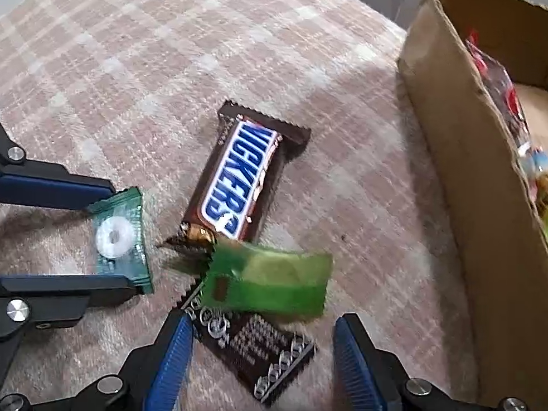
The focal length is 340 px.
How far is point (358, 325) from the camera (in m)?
0.107
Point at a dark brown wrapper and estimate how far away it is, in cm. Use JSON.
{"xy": [257, 354], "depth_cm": 11.5}
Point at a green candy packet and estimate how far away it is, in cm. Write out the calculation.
Pixel: (268, 282)
Edges: (206, 273), (326, 290)
Size in pixels = √((326 − 206)² + (290 − 273)²) = 121 px
Physical size ≈ 4.3 cm
Distance from the camera = focal length × physical size ÷ size in pixels = 340 × 4.3 ÷ 121 = 12.1 cm
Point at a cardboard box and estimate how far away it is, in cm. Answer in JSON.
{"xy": [458, 170], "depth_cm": 11.9}
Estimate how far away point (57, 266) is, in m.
0.133
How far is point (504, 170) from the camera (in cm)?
8.3
